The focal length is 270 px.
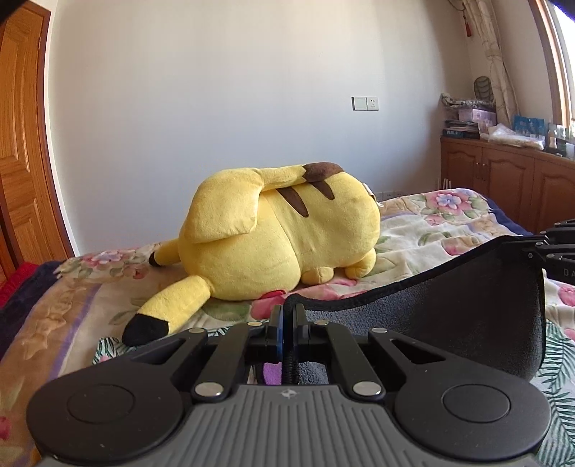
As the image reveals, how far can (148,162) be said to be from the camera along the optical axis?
4.070ft

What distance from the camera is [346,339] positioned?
88mm

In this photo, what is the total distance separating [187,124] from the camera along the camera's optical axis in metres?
1.211

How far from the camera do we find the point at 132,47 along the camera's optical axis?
94.4 cm

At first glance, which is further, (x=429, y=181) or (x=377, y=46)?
(x=429, y=181)

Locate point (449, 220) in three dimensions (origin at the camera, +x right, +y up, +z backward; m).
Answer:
(0.477, 0.084, -0.694)

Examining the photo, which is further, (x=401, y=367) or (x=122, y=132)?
(x=122, y=132)

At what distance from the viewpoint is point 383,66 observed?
1.255m

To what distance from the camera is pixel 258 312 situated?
421 millimetres

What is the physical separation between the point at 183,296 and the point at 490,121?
1816 mm

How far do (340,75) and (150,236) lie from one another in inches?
55.70

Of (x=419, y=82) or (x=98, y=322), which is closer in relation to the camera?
(x=98, y=322)

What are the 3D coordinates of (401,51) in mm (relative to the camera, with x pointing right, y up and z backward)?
(697, 1235, -1221)

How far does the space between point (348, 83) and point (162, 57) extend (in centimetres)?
103.6

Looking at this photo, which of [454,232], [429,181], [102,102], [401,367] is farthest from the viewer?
[429,181]

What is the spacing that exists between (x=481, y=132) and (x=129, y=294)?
5.865 feet

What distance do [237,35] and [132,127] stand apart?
0.746 metres

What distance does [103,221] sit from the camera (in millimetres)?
1298

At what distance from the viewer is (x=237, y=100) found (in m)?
1.215

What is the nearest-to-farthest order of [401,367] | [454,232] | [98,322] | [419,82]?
[401,367], [98,322], [454,232], [419,82]

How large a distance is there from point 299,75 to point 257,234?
1.207 meters

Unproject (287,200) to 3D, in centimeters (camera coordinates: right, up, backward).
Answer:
(-0.5, 8.5, -46.5)

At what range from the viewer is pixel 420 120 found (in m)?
1.419
